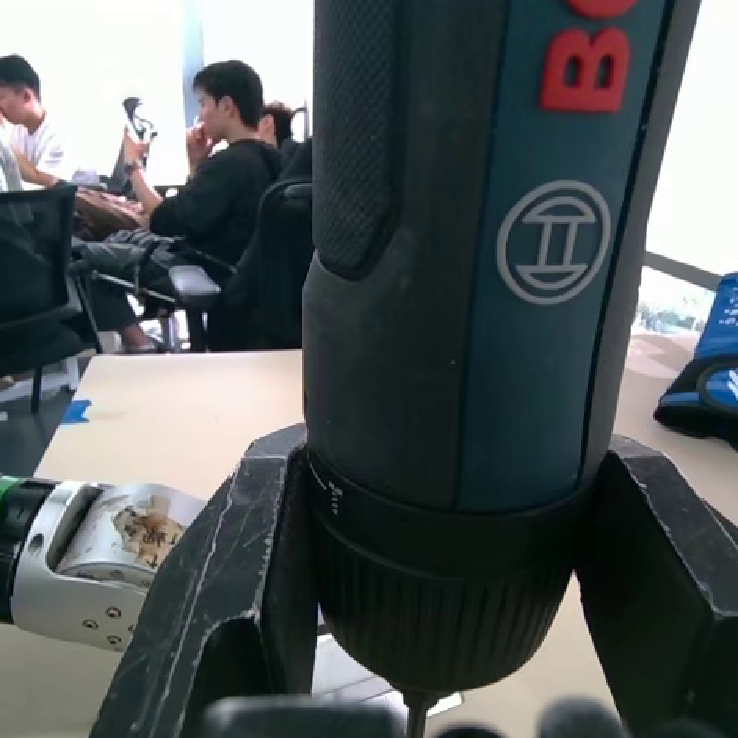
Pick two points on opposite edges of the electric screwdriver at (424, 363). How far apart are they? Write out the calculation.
True span ≈ 3.6 cm
Opposite edges: (305, 358), (621, 372)
Span in pixels = sqrt((621 - 305)^2 + (372 - 358)^2) = 316 px
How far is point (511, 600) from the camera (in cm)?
7.4
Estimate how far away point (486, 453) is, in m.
0.06
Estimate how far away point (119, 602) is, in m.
0.24
